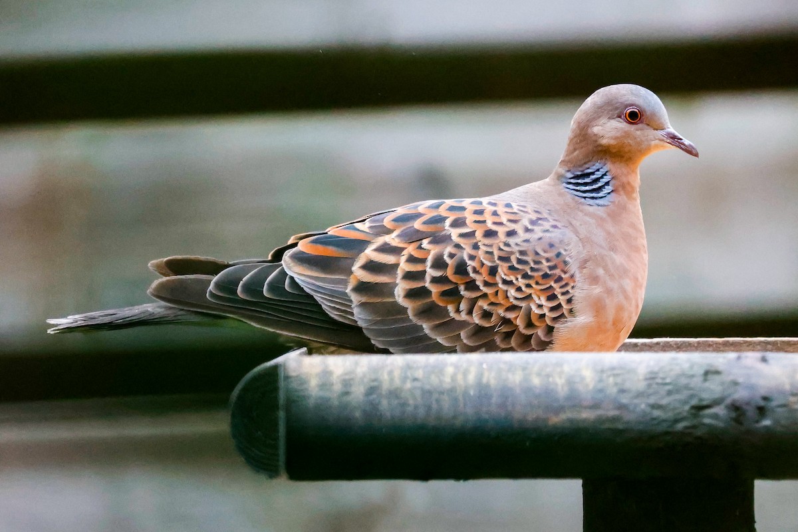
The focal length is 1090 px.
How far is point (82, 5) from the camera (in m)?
0.682
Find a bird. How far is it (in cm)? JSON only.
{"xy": [450, 261], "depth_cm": 51.6}
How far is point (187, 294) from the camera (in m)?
0.509
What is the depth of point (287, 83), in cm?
68.7
